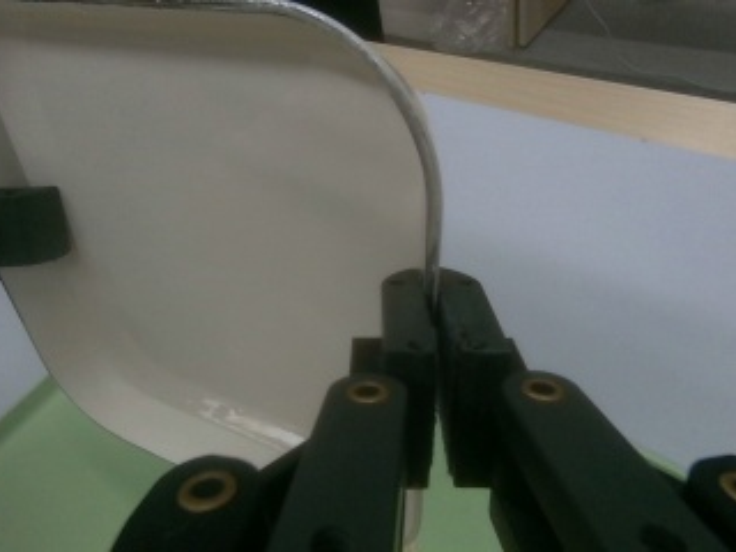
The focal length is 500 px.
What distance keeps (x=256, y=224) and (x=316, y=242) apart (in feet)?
0.07

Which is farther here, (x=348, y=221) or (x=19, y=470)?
(x=19, y=470)

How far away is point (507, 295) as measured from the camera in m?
0.31

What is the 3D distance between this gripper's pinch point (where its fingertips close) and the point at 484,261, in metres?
0.23

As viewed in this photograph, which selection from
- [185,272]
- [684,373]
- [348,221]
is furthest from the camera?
[684,373]

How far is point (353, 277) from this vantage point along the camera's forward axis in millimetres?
135

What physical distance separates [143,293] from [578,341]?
8.91 inches

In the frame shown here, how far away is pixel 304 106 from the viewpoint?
11.9 centimetres

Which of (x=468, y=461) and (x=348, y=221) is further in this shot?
(x=348, y=221)

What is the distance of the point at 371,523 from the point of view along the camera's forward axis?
4.9 centimetres

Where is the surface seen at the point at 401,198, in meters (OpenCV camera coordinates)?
(0.008, -0.018, 0.115)

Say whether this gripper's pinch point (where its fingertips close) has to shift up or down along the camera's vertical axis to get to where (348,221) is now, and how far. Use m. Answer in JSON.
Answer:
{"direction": "up", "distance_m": 0.020}

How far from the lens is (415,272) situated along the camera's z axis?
0.373 ft

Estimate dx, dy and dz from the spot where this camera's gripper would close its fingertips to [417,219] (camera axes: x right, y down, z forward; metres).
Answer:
(0.000, -0.019, 0.002)

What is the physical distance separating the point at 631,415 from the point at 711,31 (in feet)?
6.69

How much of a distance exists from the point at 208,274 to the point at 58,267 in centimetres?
5.7

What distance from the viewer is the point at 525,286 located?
0.31 m

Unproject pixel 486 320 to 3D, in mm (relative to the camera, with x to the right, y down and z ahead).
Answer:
(20, 8, 84)

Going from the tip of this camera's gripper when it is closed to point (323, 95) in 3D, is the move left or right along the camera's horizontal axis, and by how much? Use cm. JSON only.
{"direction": "left", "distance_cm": 2.2}

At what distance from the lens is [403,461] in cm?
6.3

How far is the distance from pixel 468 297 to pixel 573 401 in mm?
32

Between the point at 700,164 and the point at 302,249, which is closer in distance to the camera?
the point at 302,249

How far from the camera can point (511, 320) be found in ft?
0.98

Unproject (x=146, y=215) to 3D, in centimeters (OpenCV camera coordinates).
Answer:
(-7.2, -2.0, 16.4)

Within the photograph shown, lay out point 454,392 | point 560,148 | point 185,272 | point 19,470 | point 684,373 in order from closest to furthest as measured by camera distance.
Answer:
point 454,392 → point 185,272 → point 684,373 → point 19,470 → point 560,148

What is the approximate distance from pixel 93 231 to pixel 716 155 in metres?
0.42

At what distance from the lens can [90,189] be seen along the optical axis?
0.16 meters
